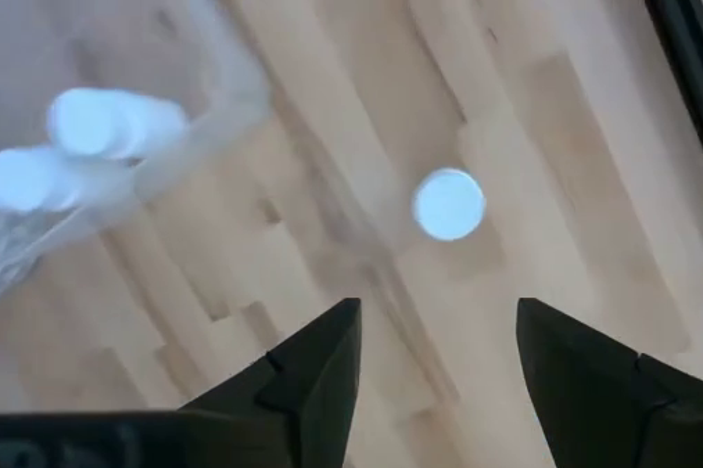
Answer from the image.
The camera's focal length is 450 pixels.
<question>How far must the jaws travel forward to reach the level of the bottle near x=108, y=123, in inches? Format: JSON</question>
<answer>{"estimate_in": 6.2}</answer>
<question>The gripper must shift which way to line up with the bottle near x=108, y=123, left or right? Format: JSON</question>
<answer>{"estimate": "left"}</answer>
